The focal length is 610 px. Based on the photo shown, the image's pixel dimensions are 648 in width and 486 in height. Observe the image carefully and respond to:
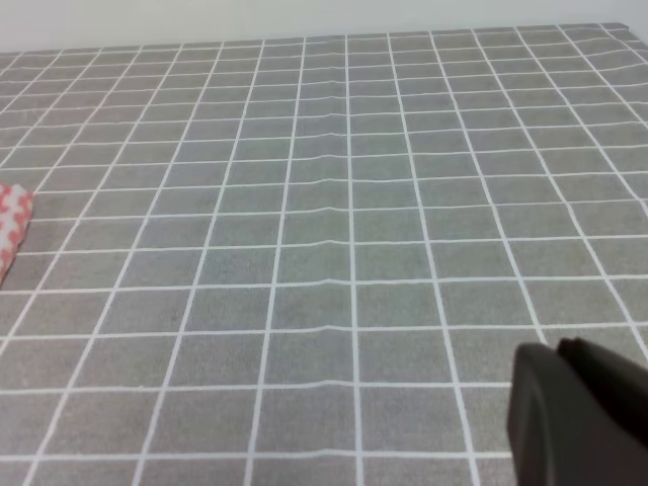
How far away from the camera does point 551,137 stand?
0.49 metres

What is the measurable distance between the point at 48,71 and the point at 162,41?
0.448 ft

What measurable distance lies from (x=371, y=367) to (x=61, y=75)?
21.01 inches

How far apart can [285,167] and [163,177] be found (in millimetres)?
93

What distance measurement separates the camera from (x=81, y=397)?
301 millimetres

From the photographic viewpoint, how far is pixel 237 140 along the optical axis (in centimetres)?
51.9

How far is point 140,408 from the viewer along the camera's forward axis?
293mm

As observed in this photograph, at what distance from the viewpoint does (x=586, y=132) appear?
493 millimetres

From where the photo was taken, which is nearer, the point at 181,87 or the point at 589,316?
the point at 589,316

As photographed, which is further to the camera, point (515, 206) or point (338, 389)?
point (515, 206)

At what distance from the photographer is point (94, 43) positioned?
0.74 meters

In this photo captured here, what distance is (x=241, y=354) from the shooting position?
31.7 centimetres

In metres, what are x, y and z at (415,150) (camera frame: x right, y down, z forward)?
(0.080, -0.087, 0.485)

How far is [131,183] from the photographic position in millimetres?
469

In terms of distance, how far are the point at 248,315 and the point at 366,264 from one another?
0.08 meters

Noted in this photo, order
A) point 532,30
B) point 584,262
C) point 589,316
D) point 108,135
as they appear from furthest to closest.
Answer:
point 532,30
point 108,135
point 584,262
point 589,316

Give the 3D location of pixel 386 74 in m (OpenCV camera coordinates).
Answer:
(0.073, -0.186, 0.619)

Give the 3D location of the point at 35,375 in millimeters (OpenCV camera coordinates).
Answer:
(-141, 58, 314)

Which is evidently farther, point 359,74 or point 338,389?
point 359,74

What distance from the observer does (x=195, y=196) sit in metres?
0.45

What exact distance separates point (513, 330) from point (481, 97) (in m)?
0.31

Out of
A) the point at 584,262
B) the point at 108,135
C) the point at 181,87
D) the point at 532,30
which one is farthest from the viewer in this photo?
the point at 532,30

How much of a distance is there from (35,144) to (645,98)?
1.733ft
